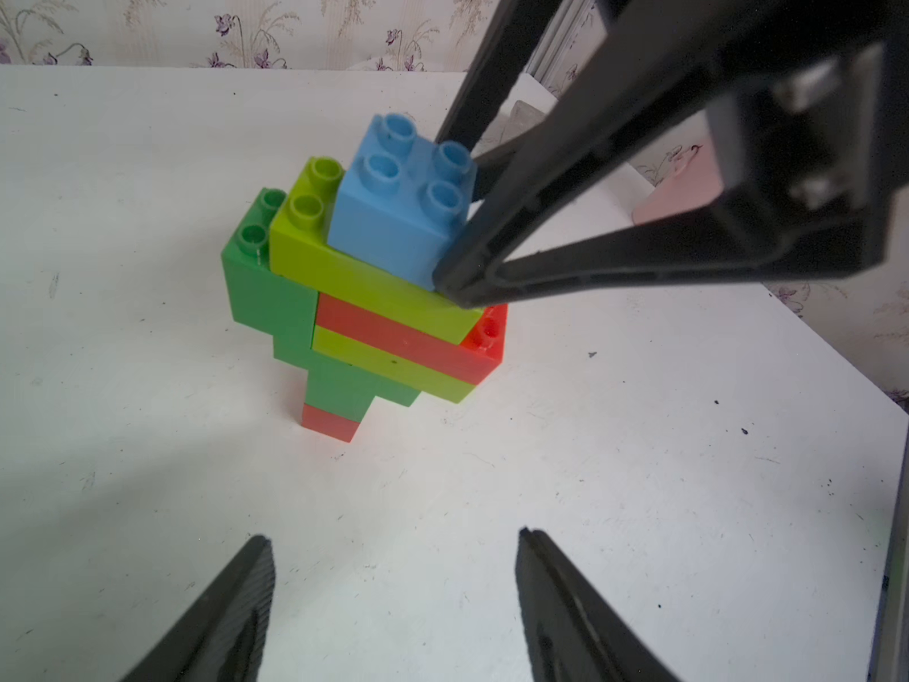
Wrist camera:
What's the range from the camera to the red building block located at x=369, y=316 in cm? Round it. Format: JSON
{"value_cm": 12}
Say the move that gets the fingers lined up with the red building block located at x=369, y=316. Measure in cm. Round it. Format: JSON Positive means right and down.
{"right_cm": -1, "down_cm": -4}
